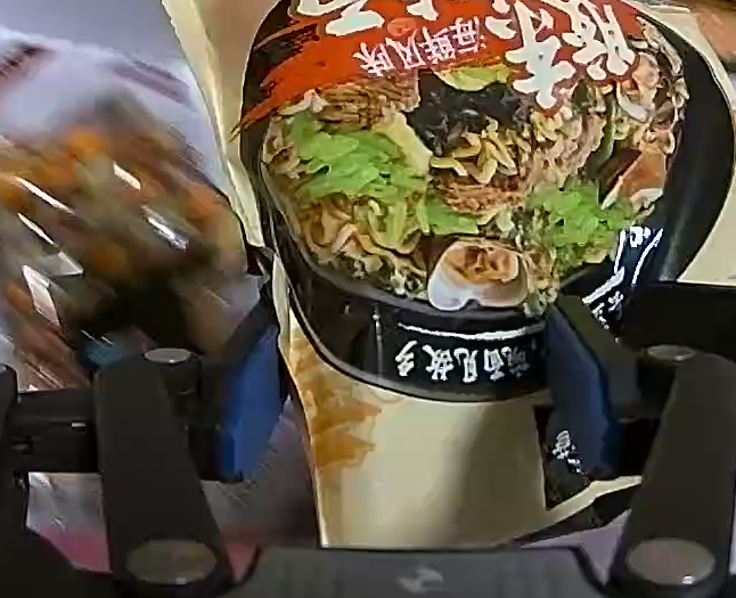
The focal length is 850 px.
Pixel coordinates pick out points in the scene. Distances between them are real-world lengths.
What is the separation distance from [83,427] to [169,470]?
18mm

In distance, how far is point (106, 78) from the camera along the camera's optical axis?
330 millimetres

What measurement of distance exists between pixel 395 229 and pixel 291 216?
17 millimetres

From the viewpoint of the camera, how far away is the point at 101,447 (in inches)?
3.26

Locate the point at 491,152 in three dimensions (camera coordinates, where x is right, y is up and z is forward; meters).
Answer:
(0.020, 0.024, 0.139)

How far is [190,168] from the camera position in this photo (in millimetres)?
320

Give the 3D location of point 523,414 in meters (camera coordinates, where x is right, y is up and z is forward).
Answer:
(0.027, -0.021, 0.146)

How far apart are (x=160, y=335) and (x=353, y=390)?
5.93 inches

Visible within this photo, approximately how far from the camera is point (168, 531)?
71mm

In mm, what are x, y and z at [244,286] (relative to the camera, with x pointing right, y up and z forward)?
(-42, 4, 293)

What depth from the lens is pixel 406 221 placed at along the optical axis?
13.5 cm

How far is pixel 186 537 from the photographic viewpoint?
0.070 metres

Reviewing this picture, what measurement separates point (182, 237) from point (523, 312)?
17.7cm

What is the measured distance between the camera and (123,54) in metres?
0.422

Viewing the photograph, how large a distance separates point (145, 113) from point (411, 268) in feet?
0.731

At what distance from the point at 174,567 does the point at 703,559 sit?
42 mm

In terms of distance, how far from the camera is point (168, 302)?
27.8 cm

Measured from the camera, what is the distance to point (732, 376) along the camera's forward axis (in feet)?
0.313
